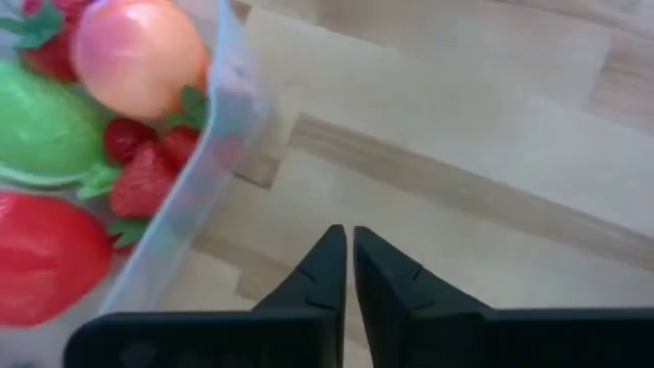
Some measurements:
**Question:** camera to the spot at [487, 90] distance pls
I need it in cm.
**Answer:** 16.1

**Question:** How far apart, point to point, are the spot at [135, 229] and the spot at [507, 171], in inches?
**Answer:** 7.1

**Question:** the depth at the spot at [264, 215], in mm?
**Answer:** 174

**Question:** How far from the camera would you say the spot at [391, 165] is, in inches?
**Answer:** 6.5

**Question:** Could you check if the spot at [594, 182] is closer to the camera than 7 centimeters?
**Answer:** No

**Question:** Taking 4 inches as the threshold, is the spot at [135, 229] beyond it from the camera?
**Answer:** Yes

